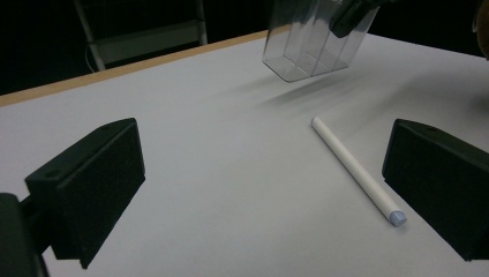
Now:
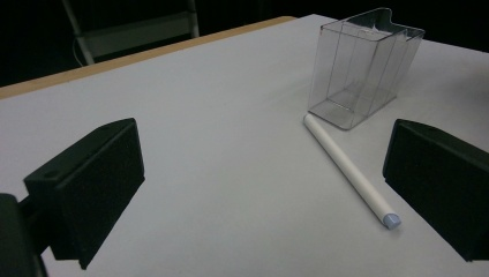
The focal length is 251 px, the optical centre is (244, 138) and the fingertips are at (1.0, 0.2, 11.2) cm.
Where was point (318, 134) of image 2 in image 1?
[326, 135]
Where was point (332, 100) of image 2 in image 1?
[338, 104]
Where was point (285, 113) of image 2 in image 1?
[292, 116]
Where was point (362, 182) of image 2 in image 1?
[368, 181]
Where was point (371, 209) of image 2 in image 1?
[378, 207]
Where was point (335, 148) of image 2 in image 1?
[342, 149]
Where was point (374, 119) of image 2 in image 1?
[375, 120]
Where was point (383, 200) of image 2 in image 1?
[389, 198]
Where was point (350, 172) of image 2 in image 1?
[355, 171]
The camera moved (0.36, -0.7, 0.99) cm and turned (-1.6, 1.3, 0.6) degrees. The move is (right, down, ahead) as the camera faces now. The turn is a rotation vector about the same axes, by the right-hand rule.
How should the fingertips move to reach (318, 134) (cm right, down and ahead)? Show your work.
Match in image 1: (326, 135)
Lens distortion: small
Corrected for the turn = (326, 135) rotated by (1.6, -1.3, -0.6) degrees = (320, 127)
Disparity in y = 127 − 134 = -7 px, too small to triangulate
Depth ≈ 26.7 cm
Right of the camera = (x − centre x) × depth ÷ focal length = (318 − 244) × 26.7 ÷ 251 = 7.9 cm
Down from the camera = (y − centre y) × depth ÷ focal length = (134 − 138) × 26.7 ÷ 251 = -0.4 cm
From the fingertips = (right, down, depth) − fingertips = (7.9, -0.4, 26.7) − (1.0, 0.2, 11.2) = (6.9, -0.6, 15.5) cm
Is that point where the fingertips would close? no
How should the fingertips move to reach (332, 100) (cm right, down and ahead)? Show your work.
Match in image 1: (338, 104)
Lens distortion: small
Corrected for the turn = (338, 104) rotated by (1.6, -1.3, -0.6) degrees = (332, 96)
Disparity in y = 96 − 100 = -4 px, too small to triangulate
Depth ≈ 28.1 cm
Right of the camera = (x − centre x) × depth ÷ focal length = (332 − 244) × 28.1 ÷ 251 = 9.9 cm
Down from the camera = (y − centre y) × depth ÷ focal length = (100 − 138) × 28.1 ÷ 251 = -4.3 cm
From the fingertips = (right, down, depth) − fingertips = (9.9, -4.3, 28.1) − (1.0, 0.2, 11.2) = (8.9, -4.5, 16.9) cm
Is that point where the fingertips would close? no
